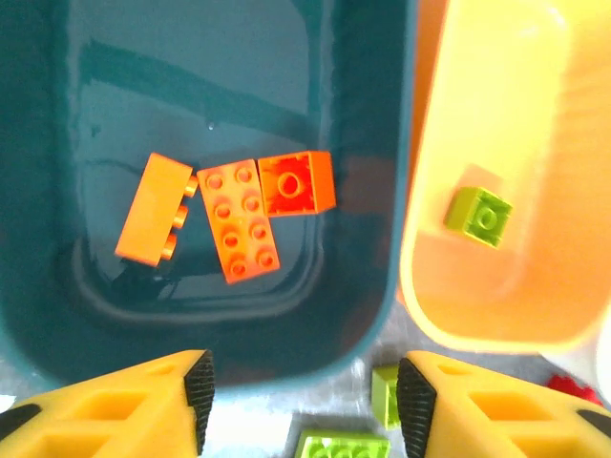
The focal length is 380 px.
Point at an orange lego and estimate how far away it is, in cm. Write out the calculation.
Location: (147, 240)
Edges: (140, 262), (176, 162)
Apparent size = sqrt((176 - 140)^2 + (262 - 162)^2) = 106 px
True size ≈ 4.8 cm
Depth = focal length * true size / apparent size = 380 * 4.8 / 106 = 17.2 cm
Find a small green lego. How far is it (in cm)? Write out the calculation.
Location: (478, 214)
Edges: (452, 202), (505, 224)
Apparent size = sqrt((505 - 452)^2 + (224 - 202)^2) = 57 px
True size ≈ 3.8 cm
Depth = focal length * true size / apparent size = 380 * 3.8 / 57 = 25.3 cm
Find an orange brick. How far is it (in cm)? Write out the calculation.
Location: (298, 186)
Edges: (262, 188), (332, 179)
Apparent size = sqrt((332 - 262)^2 + (188 - 179)^2) = 71 px
True size ≈ 3.9 cm
Depth = focal length * true size / apparent size = 380 * 3.9 / 71 = 20.9 cm
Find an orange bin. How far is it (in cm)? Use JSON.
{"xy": [512, 116], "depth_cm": 26.7}
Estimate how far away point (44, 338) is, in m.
0.147
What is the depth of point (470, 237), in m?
0.244
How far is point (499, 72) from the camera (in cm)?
25.9
